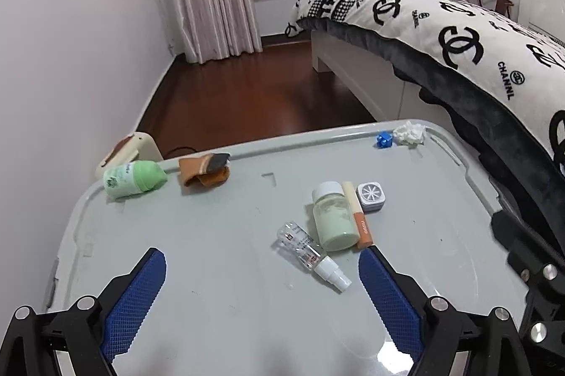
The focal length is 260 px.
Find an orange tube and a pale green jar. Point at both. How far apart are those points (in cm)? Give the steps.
Orange tube: at (359, 217), depth: about 26.6 cm
Pale green jar: at (333, 217), depth: about 25.0 cm
Offset in the image plane: about 3.5 cm
Depth offset = 26.6 - 25.0 = 1.6 cm
Distance = sqrt(offset in the image plane^2 + depth offset^2) = sqrt(3.5^2 + 1.6^2) = 3.8 cm
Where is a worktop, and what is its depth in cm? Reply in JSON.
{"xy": [220, 328], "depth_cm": 21.8}
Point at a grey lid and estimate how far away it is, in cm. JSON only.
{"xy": [220, 308], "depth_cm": 23.4}
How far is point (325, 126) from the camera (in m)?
1.10
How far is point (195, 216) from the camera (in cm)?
31.7
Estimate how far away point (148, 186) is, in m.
0.34
